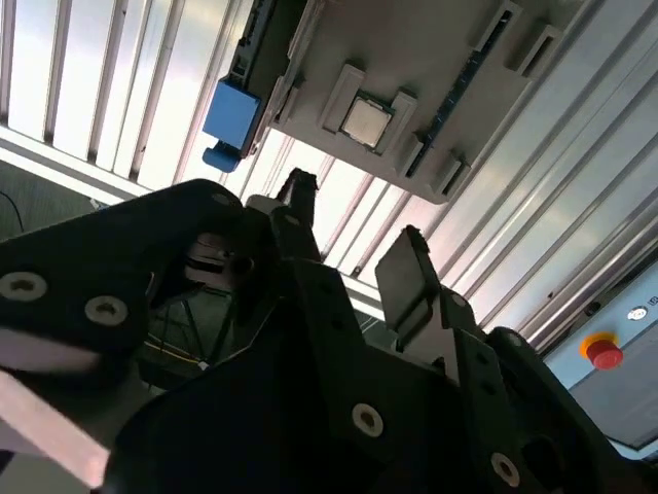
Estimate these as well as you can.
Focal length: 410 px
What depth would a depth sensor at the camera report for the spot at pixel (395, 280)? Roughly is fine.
That's 15 centimetres.

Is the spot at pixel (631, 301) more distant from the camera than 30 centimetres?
Yes

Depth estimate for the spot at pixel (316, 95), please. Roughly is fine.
About 33 centimetres from the camera.

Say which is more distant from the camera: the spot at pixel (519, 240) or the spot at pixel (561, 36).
That would be the spot at pixel (519, 240).

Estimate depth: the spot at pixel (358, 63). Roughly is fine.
Depth: 32 centimetres.

